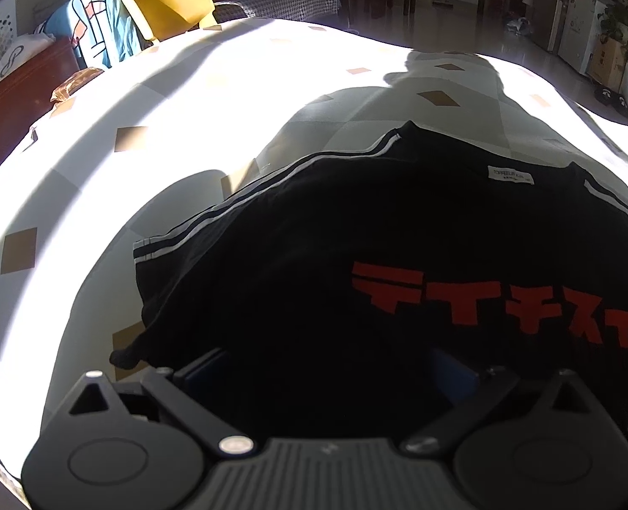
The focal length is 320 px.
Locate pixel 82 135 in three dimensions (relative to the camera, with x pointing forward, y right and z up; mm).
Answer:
(284, -280, 150)

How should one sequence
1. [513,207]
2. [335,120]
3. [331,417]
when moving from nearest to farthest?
1. [331,417]
2. [513,207]
3. [335,120]

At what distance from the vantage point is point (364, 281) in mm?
168

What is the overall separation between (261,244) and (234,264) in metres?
0.02

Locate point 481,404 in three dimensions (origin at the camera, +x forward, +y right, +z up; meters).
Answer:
(0.068, 0.045, -0.039)

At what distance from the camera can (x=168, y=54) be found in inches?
16.25

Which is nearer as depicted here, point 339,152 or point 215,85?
point 339,152

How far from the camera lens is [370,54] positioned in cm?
54.9

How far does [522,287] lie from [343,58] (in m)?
0.53

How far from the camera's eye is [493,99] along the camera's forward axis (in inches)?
13.79

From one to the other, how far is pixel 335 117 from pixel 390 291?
23.1 centimetres

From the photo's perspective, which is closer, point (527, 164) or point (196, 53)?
point (527, 164)

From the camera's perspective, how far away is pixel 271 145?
0.31 m

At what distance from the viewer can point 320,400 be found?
13.8cm

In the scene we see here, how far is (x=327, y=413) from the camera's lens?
5.30 inches

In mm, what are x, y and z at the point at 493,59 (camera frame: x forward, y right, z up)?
(501, 375, 433)

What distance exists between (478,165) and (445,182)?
0.124 ft

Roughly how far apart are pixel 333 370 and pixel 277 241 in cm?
9.0

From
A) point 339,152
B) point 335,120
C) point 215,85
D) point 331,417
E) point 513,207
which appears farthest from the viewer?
point 215,85

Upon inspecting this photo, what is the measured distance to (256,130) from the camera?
1.119ft

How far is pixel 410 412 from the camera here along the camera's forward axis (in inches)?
4.82

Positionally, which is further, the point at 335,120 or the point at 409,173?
the point at 335,120

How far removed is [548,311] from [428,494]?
0.15 metres
